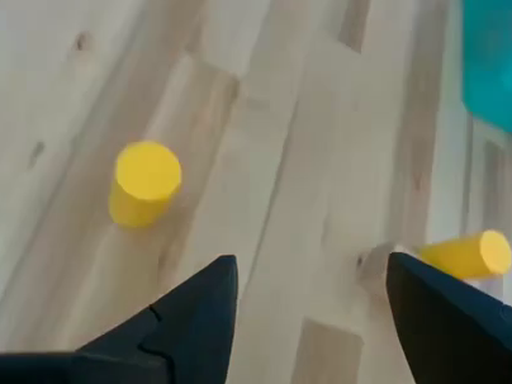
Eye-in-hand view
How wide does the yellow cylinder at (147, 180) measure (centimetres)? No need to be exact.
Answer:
3 cm.
